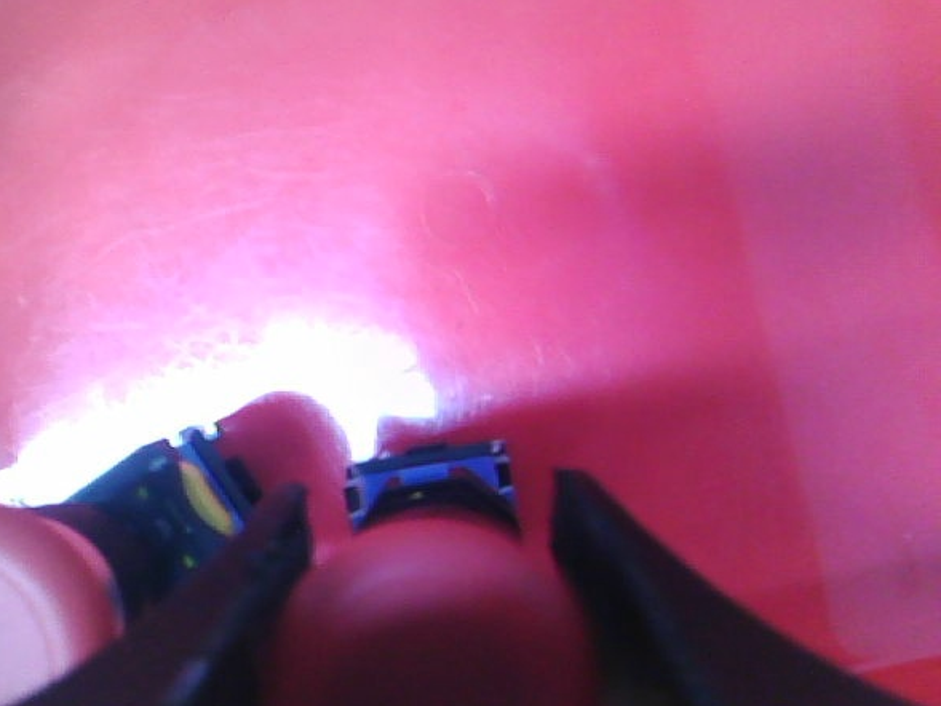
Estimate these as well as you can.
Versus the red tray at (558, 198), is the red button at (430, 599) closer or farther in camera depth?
closer
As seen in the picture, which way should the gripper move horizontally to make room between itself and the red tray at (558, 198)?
left
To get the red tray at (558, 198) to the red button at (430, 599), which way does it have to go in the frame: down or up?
down
